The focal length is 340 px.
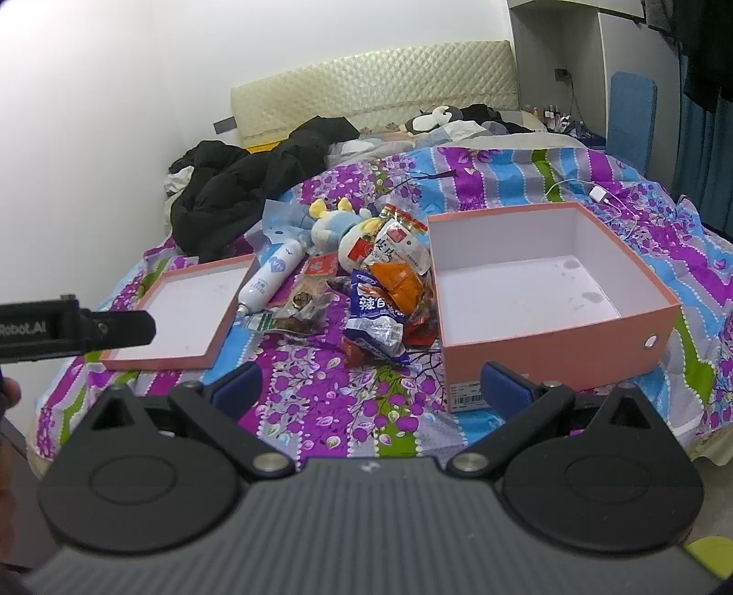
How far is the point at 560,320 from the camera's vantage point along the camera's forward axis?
48.4 centimetres

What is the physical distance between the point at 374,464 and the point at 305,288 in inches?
25.54

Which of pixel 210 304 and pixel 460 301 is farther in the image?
pixel 210 304

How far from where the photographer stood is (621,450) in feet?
0.16

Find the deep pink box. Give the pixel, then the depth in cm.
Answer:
[550,293], 54.6 cm

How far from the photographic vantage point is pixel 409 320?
525mm

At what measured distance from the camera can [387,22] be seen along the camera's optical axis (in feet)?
5.48

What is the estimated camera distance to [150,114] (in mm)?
1630

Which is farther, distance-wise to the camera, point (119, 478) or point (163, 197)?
point (163, 197)

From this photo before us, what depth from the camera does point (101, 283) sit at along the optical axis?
4.073 ft

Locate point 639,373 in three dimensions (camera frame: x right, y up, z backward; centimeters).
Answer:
(36.5, -12.3, -34.5)

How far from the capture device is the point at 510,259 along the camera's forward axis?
0.65 m

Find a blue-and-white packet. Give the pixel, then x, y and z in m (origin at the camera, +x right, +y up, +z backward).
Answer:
(376, 321), at (0.007, -0.056, -0.502)

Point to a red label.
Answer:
(396, 232)

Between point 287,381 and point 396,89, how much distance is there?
6.350 ft

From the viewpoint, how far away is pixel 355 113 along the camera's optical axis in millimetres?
1948

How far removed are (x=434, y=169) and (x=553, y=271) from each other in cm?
45.5

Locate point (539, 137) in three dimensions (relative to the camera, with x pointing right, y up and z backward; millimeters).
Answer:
(677, 586, -1162)

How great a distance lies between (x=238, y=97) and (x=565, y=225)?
2.12 meters

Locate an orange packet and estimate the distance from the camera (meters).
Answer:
(399, 284), 0.541 meters

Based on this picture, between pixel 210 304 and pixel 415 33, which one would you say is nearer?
pixel 210 304
